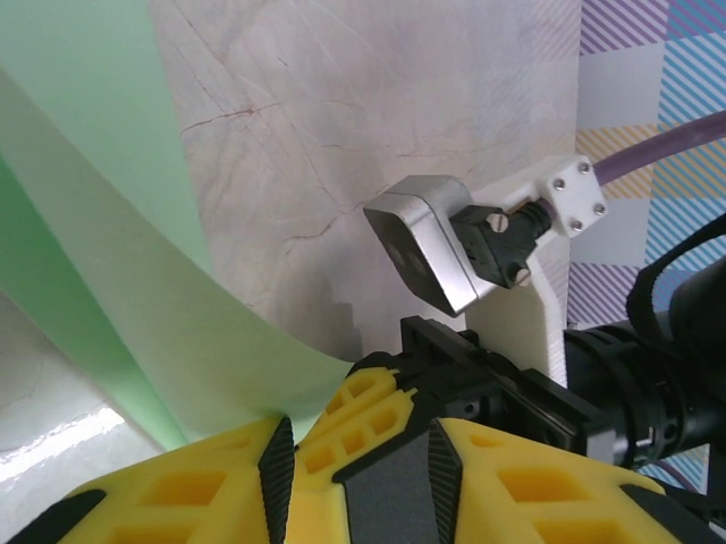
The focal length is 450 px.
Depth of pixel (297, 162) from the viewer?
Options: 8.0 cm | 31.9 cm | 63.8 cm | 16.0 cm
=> 16.0 cm
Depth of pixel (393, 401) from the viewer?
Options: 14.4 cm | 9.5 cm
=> 14.4 cm
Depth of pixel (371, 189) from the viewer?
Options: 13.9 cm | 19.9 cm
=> 19.9 cm
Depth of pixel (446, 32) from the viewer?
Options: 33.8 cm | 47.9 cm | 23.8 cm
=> 23.8 cm
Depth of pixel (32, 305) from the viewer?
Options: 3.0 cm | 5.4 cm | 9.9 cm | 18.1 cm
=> 9.9 cm
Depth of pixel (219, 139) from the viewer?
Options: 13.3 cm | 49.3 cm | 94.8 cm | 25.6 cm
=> 13.3 cm
